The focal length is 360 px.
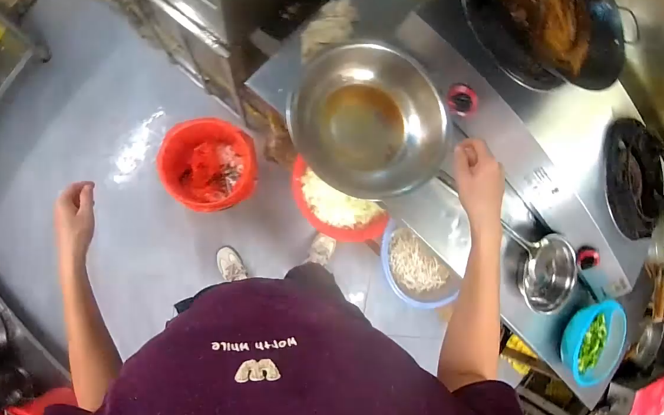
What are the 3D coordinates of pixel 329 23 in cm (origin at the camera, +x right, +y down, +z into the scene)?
(-0.1, -32.9, 58.9)

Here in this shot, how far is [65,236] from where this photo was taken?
0.379 m

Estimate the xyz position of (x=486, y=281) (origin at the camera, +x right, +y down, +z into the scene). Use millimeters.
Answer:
(191, 92, 412)

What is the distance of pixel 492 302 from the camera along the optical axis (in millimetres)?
410

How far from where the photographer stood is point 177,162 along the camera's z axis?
42.55 inches

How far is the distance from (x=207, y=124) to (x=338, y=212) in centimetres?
48.2

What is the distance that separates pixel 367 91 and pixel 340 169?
163mm

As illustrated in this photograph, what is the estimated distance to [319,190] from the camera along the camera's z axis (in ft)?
3.436

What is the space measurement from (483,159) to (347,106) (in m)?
0.309

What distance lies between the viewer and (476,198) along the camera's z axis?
42.3cm

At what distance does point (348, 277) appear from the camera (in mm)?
1469

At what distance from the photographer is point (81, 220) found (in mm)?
396

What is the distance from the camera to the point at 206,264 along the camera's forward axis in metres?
1.358

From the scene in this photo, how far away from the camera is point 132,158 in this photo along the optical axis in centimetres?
135.3

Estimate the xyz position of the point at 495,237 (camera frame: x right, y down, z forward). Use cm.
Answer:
(20.6, 3.8, 42.3)
